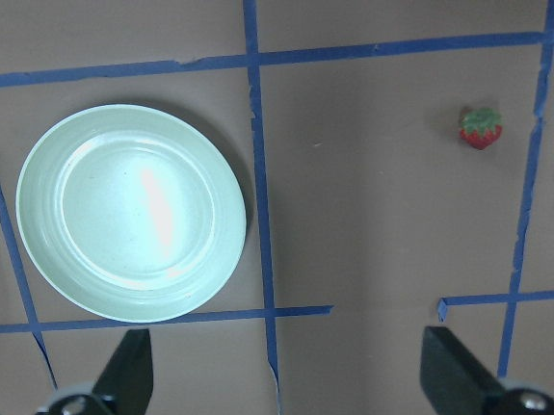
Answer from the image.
### If this photo were mirrored left to right, would the strawberry at <480, 124> end up on the left half?
A: no
B: yes
B

### If someone wants to set a spoon beside the strawberry at <480, 124> on the side opposite the gripper, which side, right or left, in the camera's view should they use?
A: right
B: left
A

